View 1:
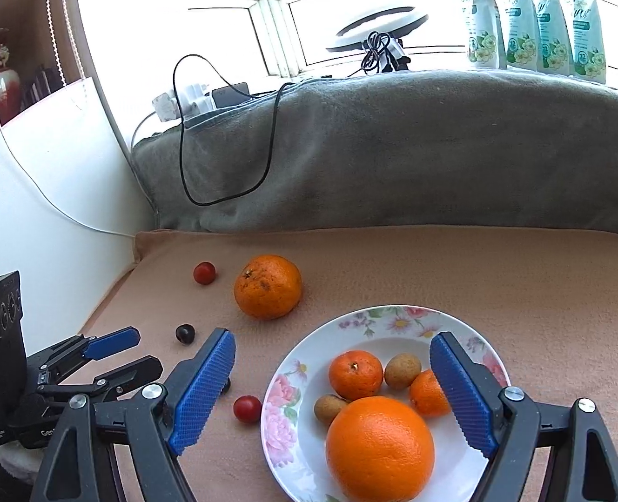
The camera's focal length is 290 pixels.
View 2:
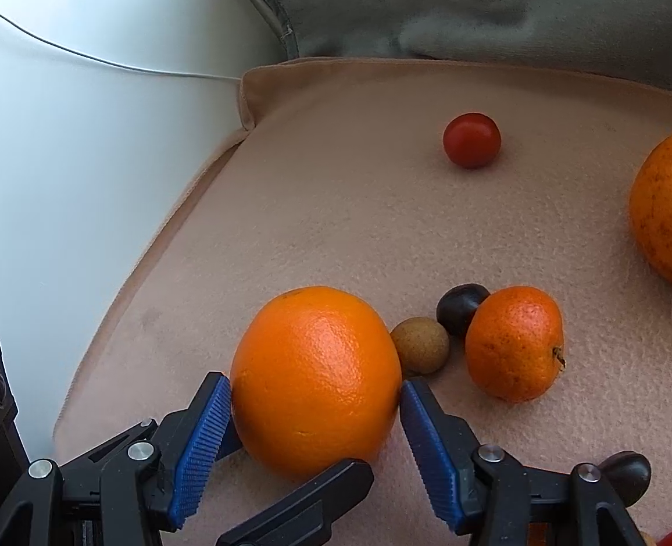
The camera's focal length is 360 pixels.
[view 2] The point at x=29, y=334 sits 22 cm from the camera.
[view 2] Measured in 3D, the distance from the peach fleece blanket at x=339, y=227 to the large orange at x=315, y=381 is 12 cm.
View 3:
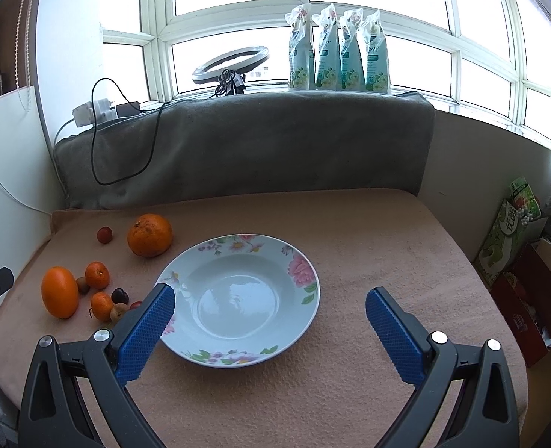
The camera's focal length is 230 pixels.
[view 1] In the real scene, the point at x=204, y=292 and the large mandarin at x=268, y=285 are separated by 15 cm, point to point.
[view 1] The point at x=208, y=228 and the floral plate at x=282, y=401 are 34 cm apart.
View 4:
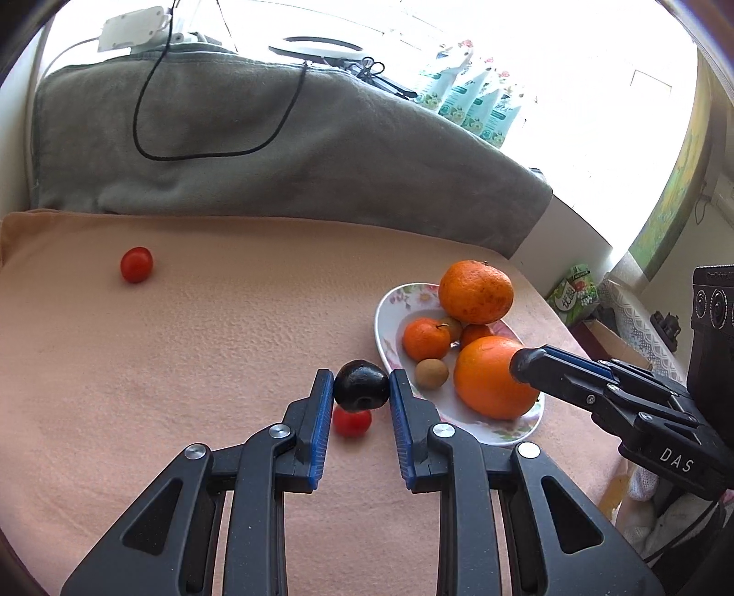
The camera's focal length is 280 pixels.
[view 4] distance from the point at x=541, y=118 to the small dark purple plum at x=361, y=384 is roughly 173 cm
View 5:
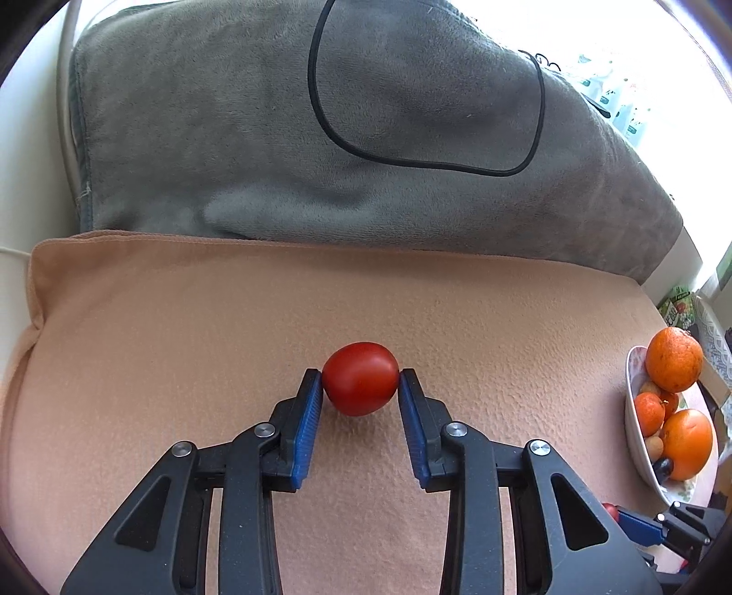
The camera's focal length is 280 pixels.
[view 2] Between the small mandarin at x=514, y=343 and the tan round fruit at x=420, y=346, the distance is 4 cm.
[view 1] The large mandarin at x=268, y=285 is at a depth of 28 cm.
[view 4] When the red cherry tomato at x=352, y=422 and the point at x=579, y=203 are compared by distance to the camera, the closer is the red cherry tomato at x=352, y=422.
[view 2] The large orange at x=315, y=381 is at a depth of 11 cm.
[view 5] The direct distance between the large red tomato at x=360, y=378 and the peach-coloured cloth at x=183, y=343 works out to 10 cm.
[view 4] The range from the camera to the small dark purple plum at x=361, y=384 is 12 cm.
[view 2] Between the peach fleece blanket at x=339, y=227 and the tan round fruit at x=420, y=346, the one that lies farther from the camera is the peach fleece blanket.
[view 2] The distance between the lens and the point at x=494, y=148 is 17 cm.
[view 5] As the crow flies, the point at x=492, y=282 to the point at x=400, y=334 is 11 cm.
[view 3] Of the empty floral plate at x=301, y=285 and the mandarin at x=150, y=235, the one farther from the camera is the mandarin.
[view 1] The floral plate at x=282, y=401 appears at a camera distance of 20 cm.
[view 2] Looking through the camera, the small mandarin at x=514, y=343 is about 10 cm away.
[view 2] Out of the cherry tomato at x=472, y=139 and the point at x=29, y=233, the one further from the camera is the point at x=29, y=233.
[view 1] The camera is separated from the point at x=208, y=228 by 47 cm.
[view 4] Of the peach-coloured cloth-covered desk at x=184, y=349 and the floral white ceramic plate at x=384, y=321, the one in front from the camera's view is the peach-coloured cloth-covered desk.
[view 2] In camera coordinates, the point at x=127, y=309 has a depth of 27 cm.
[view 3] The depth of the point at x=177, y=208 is 41 cm.
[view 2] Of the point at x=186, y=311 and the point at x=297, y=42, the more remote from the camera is the point at x=297, y=42.
